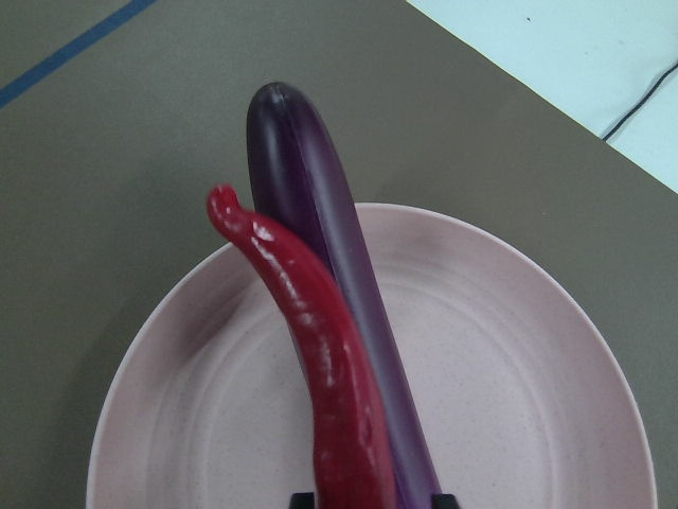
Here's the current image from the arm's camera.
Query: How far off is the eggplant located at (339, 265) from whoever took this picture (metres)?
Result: Around 0.179 m.
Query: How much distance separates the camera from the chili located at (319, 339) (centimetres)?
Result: Around 15.2 cm.
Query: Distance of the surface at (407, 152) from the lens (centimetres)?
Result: Around 28.5 cm.
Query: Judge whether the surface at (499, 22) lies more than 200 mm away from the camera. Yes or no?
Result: Yes.
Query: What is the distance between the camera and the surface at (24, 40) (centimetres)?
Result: Around 28.4 cm.
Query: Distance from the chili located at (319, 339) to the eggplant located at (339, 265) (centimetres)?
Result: Around 3.5 cm.
